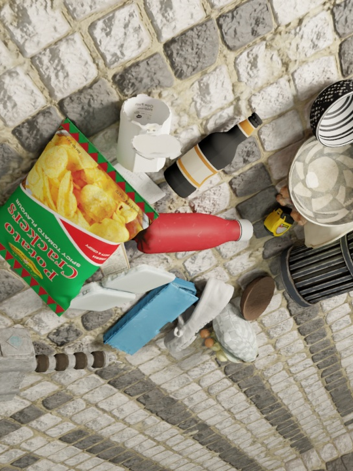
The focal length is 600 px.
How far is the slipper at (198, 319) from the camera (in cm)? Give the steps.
Edges: (225, 282), (170, 352)
True span across the view: about 20.2 cm
Span in pixels = sqrt((225 - 170)^2 + (352 - 282)^2) = 89 px
Distance from the camera = focal length * true span / span in pixels = 600 * 20.2 / 89 = 136.2 cm
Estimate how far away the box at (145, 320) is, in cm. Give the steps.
Edges: (113, 348), (190, 282)
True span across the view: about 22.5 cm
Span in pixels = sqrt((190 - 113)^2 + (348 - 282)^2) = 101 px
Distance from the camera = focal length * true span / span in pixels = 600 * 22.5 / 101 = 133.7 cm
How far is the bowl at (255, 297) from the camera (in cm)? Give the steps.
Edges: (270, 276), (244, 319)
True span across the view: about 11.9 cm
Span in pixels = sqrt((270 - 244)^2 + (319 - 276)^2) = 50 px
Distance from the camera = focal length * true span / span in pixels = 600 * 11.9 / 50 = 142.8 cm
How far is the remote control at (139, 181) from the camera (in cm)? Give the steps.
Edges: (117, 163), (156, 202)
True span across the view: about 9.3 cm
Span in pixels = sqrt((156 - 117)^2 + (202 - 163)^2) = 55 px
Distance from the camera = focal length * true span / span in pixels = 600 * 9.3 / 55 = 101.5 cm
